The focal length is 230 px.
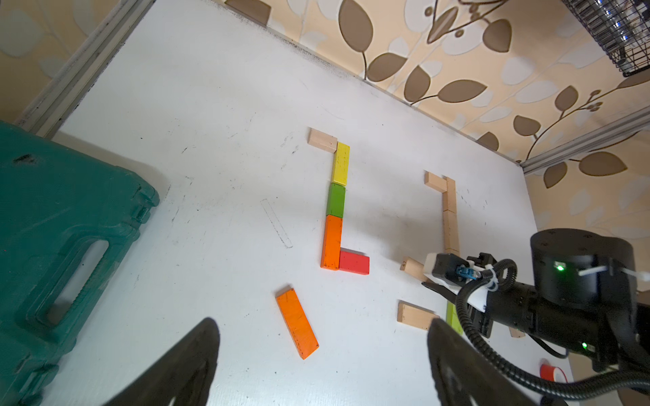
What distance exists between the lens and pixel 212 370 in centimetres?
9.1

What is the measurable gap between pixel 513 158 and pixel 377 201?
62.1 cm

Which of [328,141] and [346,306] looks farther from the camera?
[328,141]

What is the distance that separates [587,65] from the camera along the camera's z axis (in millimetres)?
516

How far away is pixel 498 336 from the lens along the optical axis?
0.493 meters

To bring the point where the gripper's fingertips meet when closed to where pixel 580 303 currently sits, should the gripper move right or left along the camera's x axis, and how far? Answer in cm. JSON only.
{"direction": "right", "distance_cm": 26.7}

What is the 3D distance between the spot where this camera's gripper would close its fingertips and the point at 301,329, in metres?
0.275

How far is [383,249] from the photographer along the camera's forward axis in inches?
17.53

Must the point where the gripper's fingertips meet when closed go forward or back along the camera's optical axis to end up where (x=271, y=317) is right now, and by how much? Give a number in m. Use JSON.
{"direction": "forward", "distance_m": 0.236}

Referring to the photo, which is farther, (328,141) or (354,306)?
(328,141)

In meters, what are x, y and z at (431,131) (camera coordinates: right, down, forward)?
(0.301, -0.186, 0.634)

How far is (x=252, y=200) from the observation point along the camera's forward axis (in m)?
0.376

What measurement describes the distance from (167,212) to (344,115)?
392 mm

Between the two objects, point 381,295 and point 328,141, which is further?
point 328,141

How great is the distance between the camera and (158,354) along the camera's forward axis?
0.893 feet

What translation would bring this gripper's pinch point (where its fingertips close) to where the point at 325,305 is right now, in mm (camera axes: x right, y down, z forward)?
(3, 106, 273)

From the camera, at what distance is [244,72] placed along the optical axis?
453mm

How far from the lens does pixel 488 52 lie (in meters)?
0.521

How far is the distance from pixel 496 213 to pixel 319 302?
1.869 ft

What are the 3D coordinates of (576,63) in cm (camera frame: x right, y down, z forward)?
(57.6, -29.7, 51.5)

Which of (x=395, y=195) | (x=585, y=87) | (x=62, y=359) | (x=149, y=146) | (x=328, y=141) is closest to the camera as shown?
(x=62, y=359)

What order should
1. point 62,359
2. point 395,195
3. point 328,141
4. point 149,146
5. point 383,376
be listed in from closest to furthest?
point 62,359 → point 149,146 → point 383,376 → point 328,141 → point 395,195

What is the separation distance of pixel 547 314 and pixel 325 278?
28.4cm

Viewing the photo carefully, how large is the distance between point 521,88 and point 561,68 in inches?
2.91

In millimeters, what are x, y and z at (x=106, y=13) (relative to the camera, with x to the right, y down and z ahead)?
(-401, -327, 417)

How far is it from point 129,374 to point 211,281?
0.119m

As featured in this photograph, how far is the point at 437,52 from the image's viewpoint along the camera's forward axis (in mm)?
532
